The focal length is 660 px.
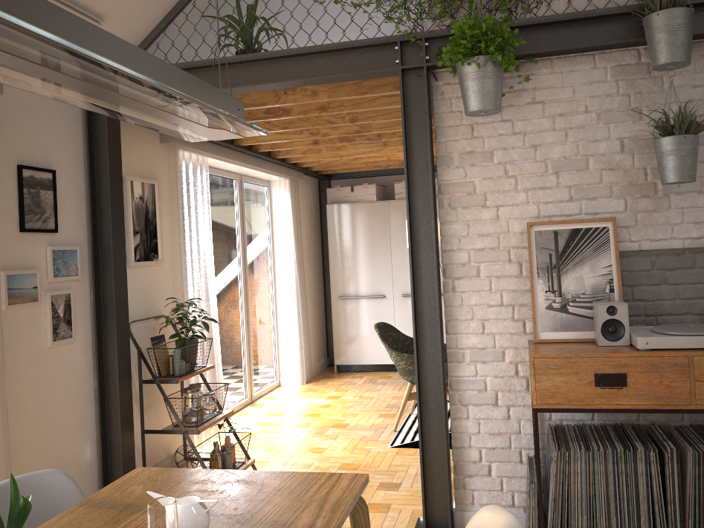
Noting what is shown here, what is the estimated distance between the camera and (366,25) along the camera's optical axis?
18.5ft

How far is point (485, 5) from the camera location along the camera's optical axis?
325cm

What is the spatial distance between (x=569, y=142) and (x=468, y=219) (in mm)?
614

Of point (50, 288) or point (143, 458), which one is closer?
point (50, 288)

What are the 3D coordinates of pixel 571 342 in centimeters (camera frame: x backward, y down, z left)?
(-309, 37, -103)

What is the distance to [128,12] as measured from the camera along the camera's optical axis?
3.42 metres

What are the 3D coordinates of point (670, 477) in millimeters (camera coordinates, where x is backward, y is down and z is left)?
(-2733, 873, -1306)

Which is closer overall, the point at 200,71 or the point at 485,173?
the point at 485,173

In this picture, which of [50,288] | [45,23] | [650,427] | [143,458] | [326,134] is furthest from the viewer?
[326,134]

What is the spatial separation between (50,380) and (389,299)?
4676mm

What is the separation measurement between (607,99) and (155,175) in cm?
293

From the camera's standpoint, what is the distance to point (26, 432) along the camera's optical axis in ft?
10.7

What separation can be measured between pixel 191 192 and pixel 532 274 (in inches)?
109

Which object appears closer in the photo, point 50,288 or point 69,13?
point 69,13

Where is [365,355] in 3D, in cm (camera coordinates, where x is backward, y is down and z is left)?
(-776, 107, -16)

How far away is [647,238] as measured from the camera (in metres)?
3.13

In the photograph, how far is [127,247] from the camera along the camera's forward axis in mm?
4141

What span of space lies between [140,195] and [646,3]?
3122 mm

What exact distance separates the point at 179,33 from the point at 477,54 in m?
1.71

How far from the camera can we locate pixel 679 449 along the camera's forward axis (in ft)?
9.42

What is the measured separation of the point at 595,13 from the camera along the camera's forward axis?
306 centimetres

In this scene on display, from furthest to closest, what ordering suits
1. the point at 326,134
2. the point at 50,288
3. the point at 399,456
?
the point at 326,134 > the point at 399,456 > the point at 50,288

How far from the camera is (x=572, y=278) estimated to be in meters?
3.14
